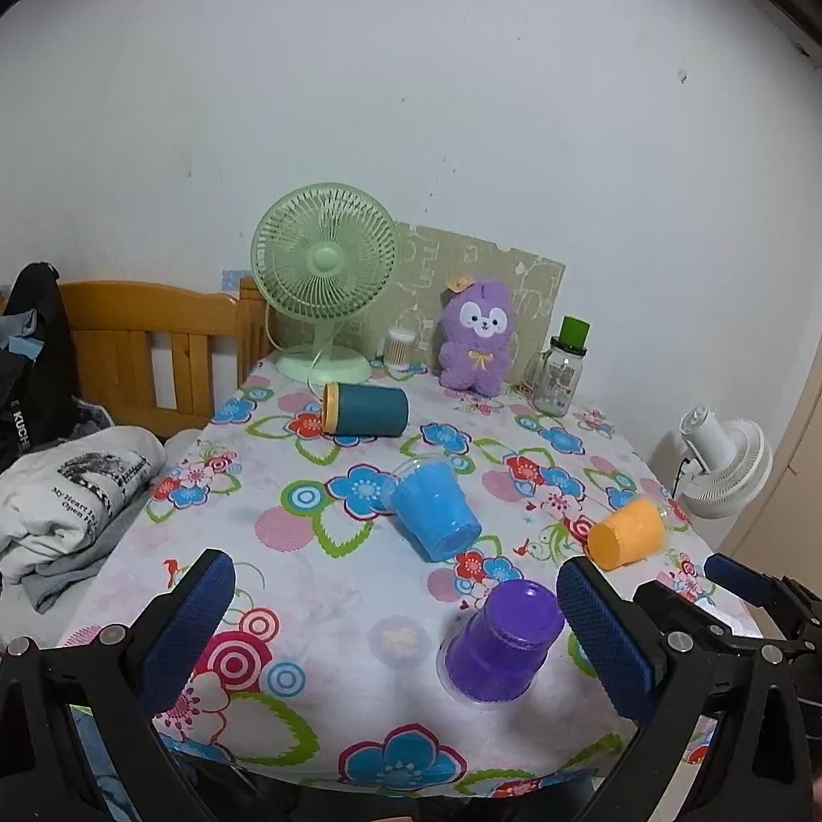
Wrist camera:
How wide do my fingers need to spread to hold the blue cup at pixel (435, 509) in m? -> roughly 0.060 m
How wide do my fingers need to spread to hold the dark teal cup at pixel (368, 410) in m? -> roughly 0.069 m
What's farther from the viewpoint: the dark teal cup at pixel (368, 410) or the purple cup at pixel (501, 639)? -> the dark teal cup
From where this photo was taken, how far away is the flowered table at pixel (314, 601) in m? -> roughly 0.284 m
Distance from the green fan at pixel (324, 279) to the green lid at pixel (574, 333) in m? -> roughly 0.439 m
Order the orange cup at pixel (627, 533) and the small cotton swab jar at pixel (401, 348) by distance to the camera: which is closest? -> the orange cup
